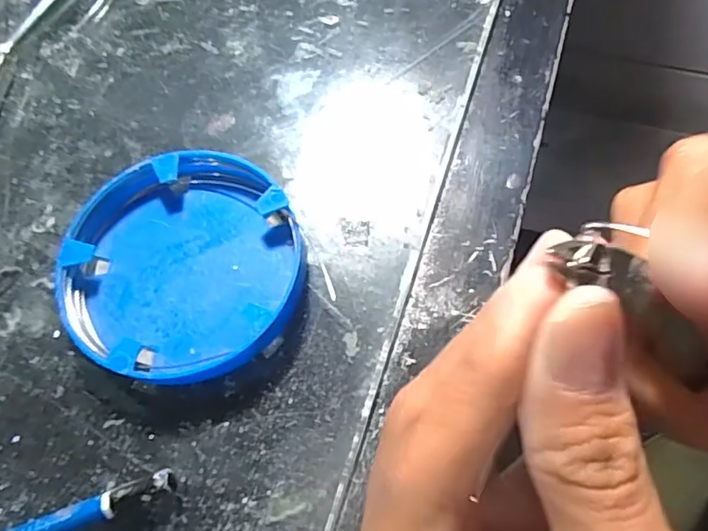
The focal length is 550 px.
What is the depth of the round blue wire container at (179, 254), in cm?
19.0
